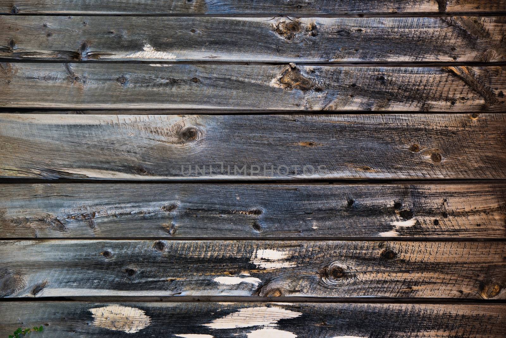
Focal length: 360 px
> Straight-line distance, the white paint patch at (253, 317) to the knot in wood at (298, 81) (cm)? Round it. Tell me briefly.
Close to 59 cm.
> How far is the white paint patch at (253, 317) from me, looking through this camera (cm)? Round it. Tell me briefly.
Approximately 88 cm.
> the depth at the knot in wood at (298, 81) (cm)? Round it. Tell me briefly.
The knot in wood at (298, 81) sits about 88 cm away.
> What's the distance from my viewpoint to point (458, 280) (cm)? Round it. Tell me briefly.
It's 87 cm away.
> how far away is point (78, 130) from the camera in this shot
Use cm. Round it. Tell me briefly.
The depth is 87 cm.
